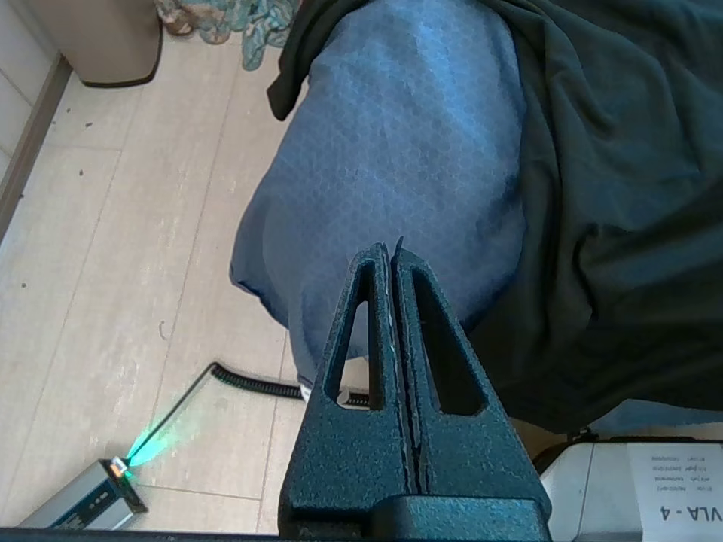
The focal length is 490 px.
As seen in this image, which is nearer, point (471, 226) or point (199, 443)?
point (471, 226)

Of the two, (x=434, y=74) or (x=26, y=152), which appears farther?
(x=26, y=152)

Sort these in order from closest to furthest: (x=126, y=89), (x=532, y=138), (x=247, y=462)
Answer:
(x=532, y=138)
(x=247, y=462)
(x=126, y=89)

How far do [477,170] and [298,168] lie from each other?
12.6 centimetres

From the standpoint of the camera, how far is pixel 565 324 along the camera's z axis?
26.4cm

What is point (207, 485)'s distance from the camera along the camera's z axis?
0.811 m

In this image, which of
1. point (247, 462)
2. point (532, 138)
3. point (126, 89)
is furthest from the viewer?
point (126, 89)

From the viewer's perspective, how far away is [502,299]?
0.913 ft

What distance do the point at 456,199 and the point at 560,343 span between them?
0.100 meters

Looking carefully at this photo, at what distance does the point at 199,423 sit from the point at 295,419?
176 mm

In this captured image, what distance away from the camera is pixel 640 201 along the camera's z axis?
24.5 cm

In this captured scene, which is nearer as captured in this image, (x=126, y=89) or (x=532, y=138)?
(x=532, y=138)

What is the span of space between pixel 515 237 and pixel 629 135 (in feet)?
0.252

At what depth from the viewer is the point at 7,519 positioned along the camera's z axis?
0.814 meters

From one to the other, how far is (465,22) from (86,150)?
3.648 ft

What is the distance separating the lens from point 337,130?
0.331 m

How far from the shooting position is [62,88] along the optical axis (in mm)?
1214

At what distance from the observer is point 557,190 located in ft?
0.836

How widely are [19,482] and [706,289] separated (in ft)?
3.467

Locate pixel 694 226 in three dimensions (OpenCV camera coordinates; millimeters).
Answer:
(166, -22, 248)

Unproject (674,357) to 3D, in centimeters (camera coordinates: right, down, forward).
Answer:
(18.5, 5.1, 29.2)

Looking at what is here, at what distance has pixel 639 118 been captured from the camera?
0.265 meters

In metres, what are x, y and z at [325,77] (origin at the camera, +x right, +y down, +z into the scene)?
(-0.026, -0.139, 0.351)
